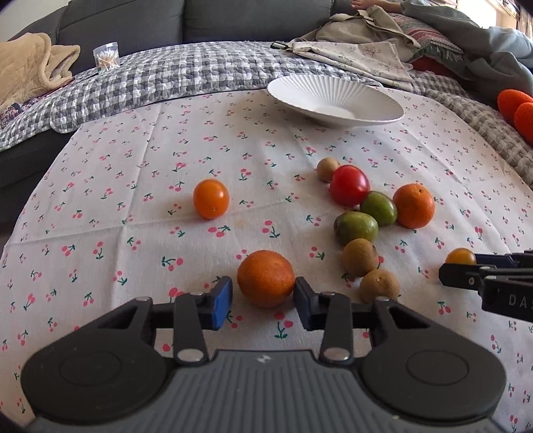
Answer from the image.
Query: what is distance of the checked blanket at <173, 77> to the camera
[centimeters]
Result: 39.5 centimeters
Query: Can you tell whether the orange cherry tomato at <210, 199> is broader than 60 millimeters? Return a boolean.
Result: false
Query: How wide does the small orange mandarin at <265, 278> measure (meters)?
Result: 0.034 meters
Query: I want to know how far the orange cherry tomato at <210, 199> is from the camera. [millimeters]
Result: 196 millimeters
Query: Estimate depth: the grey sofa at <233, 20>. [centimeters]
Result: 67.4 centimeters
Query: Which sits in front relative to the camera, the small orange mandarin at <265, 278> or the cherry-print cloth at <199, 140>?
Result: the small orange mandarin
